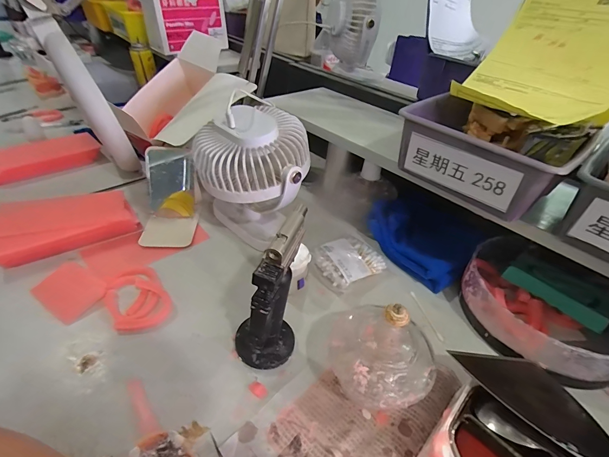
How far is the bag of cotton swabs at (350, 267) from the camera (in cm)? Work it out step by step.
Endpoints: (322, 276), (375, 250)
Real span ≈ 7.7 cm
Span in the image = √((375 − 322)² + (276 − 250)²) = 59 px
Focal length ≈ 320 px
Distance = focal length × real span ÷ span in the image = 320 × 7.7 ÷ 59 = 41.8 cm
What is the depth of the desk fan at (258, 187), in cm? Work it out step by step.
Endpoints: (260, 104), (260, 251)
Real span ≈ 19.1 cm
Span in the image = 251 − 104 = 147 px
Distance = focal length × real span ÷ span in the image = 320 × 19.1 ÷ 147 = 41.6 cm
